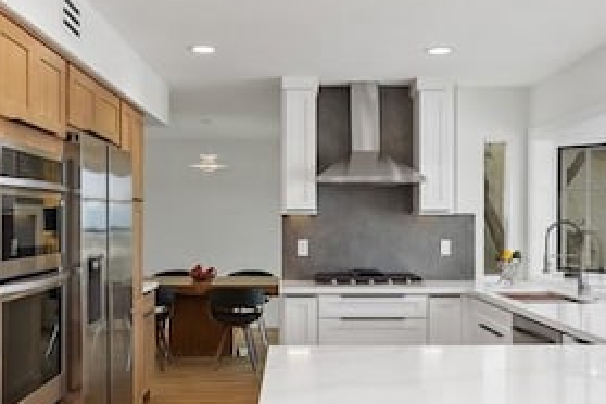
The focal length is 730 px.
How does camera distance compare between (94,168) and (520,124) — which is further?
(520,124)

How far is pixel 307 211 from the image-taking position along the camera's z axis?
5.13 m

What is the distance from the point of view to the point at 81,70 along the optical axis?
3.43 m

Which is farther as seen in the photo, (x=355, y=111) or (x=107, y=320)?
(x=355, y=111)

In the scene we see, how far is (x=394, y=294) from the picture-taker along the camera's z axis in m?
4.80

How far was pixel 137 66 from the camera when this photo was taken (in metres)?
4.42

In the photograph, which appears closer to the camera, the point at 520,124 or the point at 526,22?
the point at 526,22

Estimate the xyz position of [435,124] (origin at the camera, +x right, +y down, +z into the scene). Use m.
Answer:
(0.92, -0.53, 5.09)

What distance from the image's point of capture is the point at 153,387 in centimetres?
566

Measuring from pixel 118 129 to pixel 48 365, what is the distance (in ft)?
5.30

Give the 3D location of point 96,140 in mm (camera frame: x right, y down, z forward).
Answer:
(-985, -292, 3487)

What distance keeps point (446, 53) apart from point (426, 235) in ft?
5.16

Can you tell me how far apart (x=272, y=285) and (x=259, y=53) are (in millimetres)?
3230

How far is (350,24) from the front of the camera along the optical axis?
367cm

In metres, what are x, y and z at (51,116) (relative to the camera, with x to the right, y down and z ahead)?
(-1.03, -0.35, 2.98)

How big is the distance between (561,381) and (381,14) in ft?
6.90

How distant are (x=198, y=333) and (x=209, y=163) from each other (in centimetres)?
190

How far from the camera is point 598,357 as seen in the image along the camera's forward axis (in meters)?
2.25

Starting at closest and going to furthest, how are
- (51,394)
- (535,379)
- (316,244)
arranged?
(535,379) → (51,394) → (316,244)

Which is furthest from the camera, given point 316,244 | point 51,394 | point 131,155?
point 316,244

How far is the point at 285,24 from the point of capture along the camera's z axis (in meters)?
3.68

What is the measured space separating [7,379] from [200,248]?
6432 mm

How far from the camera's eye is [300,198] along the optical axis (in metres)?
5.12
